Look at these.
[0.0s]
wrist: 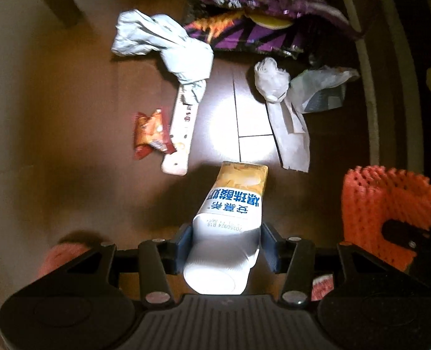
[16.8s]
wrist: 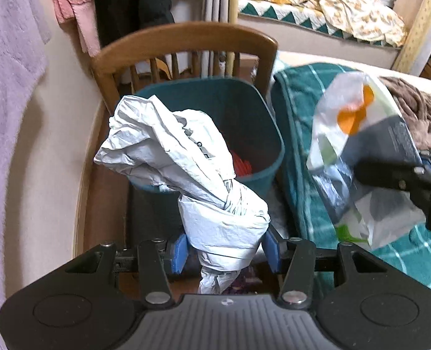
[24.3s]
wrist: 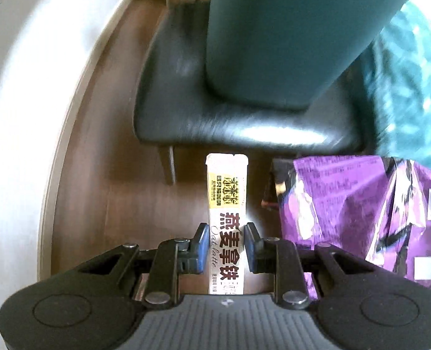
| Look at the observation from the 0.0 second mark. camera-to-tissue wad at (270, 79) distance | 25.0 cm |
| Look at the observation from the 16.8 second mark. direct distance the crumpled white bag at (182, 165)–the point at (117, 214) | 105.4 cm |
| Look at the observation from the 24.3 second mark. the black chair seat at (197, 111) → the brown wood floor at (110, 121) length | 58.8 cm |
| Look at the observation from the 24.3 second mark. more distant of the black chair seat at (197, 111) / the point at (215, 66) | the black chair seat at (197, 111) |
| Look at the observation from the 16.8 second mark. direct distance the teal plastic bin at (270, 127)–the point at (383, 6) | 203.6 cm |
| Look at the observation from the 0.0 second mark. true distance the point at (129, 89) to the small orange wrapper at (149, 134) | 7.0 cm |
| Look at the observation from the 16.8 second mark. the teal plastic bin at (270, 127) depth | 34.4 cm |
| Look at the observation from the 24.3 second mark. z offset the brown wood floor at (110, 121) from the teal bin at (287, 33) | 58.5 cm |
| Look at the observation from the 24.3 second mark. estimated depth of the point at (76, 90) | 74.9 cm |
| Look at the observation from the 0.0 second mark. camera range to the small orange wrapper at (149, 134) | 25.9 cm |
